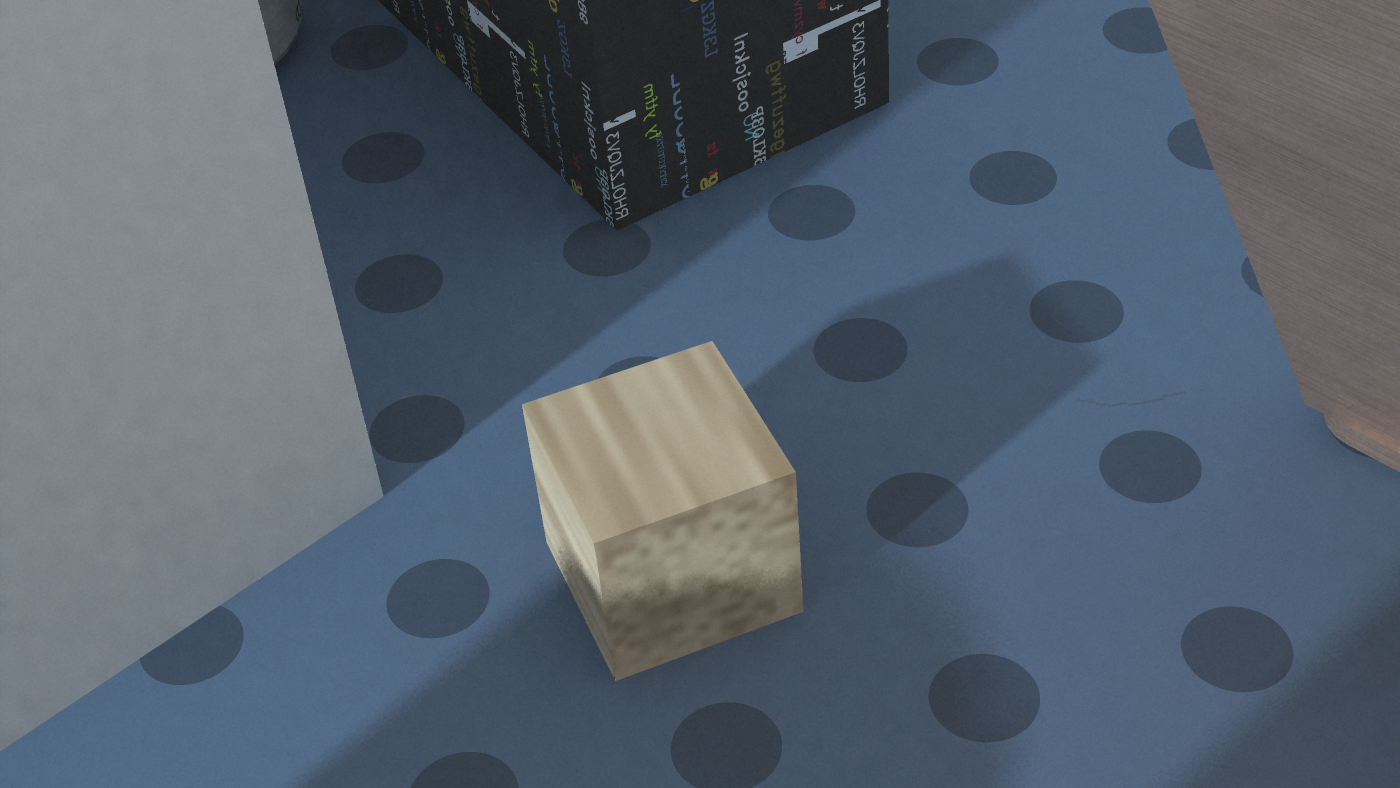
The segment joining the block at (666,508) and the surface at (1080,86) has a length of 0.17m.
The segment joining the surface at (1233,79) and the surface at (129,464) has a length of 0.17m.
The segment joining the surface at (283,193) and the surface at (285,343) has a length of 0.03m.
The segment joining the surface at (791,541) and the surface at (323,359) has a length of 0.08m.
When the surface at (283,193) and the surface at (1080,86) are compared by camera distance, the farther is the surface at (1080,86).
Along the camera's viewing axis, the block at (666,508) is 0.31m out.
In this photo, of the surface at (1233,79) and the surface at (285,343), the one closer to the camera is the surface at (1233,79).
